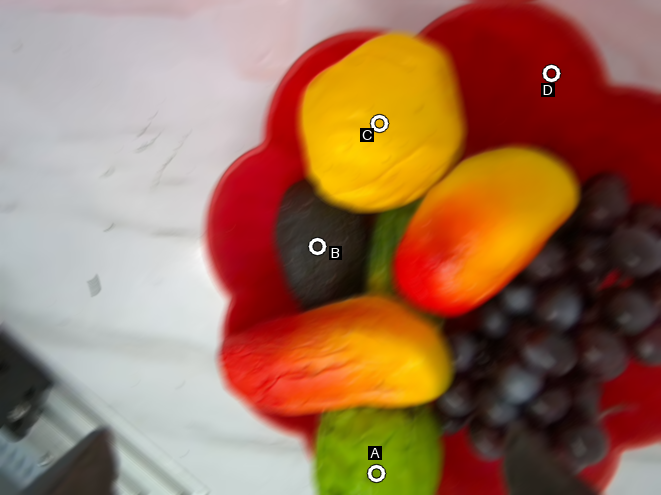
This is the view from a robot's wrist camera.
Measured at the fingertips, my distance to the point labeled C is 0.113 m.
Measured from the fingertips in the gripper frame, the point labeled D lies 0.116 m right, 0.064 m up and 0.130 m forward.
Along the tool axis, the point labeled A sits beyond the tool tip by 0.051 m.
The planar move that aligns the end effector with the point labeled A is 0.034 m right and 0.086 m down.
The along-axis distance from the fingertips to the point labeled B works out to 0.121 m.
